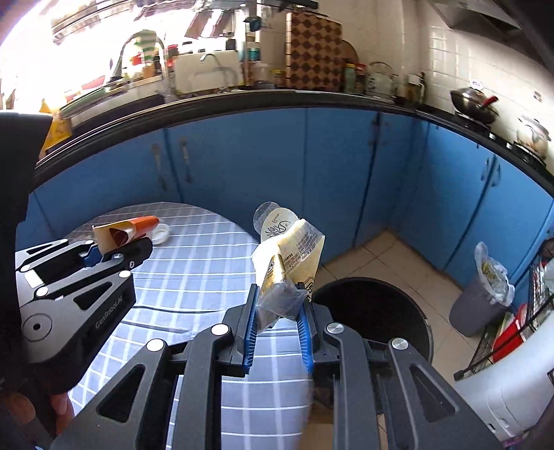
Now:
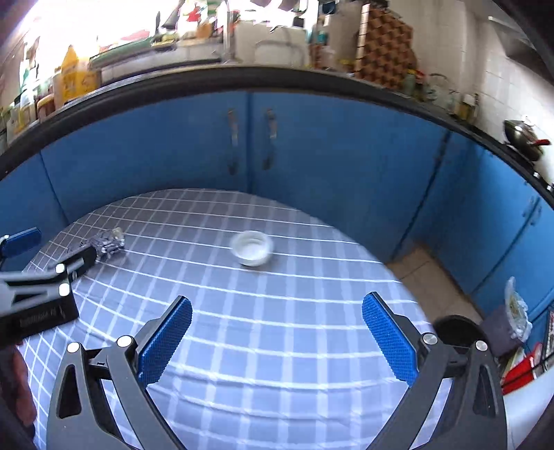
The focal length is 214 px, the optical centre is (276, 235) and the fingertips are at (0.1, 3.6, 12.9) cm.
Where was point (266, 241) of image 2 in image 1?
[168, 229]
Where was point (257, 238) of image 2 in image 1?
[162, 228]
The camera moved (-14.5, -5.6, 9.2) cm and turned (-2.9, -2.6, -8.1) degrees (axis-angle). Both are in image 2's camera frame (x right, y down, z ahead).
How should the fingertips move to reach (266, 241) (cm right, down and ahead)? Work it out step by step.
Same point in image 1: (168, 229)
Lens distortion: too large to triangulate
Estimated depth ≈ 22.0 cm
Right of the camera = (x - centre x) * depth / focal length = (266 - 276) * 22.0 / 214 = -1.0 cm
Down from the camera = (y - centre y) * depth / focal length = (241 - 235) * 22.0 / 214 = 0.6 cm
Offset = (right, down, depth) - fingertips = (-1.0, 0.6, 22.0) - (0.1, 3.6, 12.9) = (-1.1, -3.0, 9.1) cm
Is that point where the fingertips would close? no
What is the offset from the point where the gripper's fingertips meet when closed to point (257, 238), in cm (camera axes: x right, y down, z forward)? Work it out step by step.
Same point in image 1: (162, 228)
Lens distortion: too large to triangulate
Estimated depth ≈ 22.4 cm
Right of the camera = (x - centre x) * depth / focal length = (257 - 276) * 22.4 / 214 = -2.0 cm
Down from the camera = (y - centre y) * depth / focal length = (238 - 235) * 22.4 / 214 = 0.3 cm
Offset = (right, down, depth) - fingertips = (-2.0, 0.3, 22.4) - (0.1, 3.6, 12.9) = (-2.1, -3.3, 9.5) cm
Is that point where the fingertips would close? no
